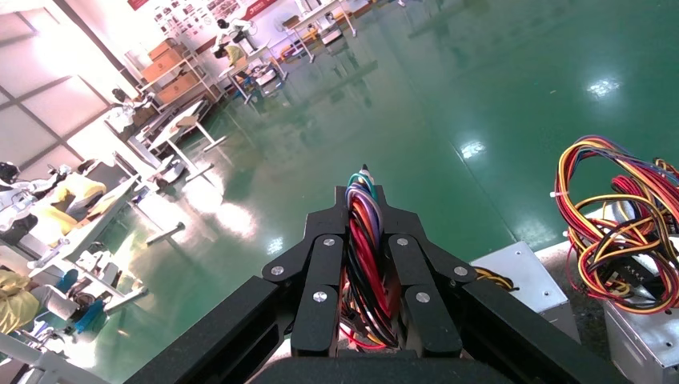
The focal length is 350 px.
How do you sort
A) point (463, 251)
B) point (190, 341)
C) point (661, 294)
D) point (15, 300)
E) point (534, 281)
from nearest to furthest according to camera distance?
point (190, 341), point (661, 294), point (534, 281), point (463, 251), point (15, 300)

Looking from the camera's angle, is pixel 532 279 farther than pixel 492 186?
No

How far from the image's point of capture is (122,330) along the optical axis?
2870mm

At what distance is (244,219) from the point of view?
3.213m

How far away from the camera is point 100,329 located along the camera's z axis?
3.041 metres

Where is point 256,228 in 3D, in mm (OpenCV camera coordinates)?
(-718, 281, 3010)

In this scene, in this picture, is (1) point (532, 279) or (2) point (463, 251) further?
(2) point (463, 251)

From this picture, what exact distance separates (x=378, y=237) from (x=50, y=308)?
3.736m

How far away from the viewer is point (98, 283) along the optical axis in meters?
2.974

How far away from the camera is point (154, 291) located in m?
3.055

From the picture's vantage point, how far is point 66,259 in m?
2.709

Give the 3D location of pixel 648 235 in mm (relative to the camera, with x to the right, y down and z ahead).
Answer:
(244, 31, 272)

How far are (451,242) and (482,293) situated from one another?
1947 millimetres

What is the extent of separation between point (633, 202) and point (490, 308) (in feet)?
0.962

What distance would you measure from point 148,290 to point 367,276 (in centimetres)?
354.9

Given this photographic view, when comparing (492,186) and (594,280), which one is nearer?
(594,280)

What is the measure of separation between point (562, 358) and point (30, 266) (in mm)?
3768

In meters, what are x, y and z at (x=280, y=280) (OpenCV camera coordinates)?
(-0.017, 0.025, 0.103)

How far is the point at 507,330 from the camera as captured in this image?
0.286ft

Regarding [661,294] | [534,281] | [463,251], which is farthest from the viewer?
[463,251]

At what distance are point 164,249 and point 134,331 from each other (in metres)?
0.951

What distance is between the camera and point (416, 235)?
0.129 meters

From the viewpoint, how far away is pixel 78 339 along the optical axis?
306.9cm
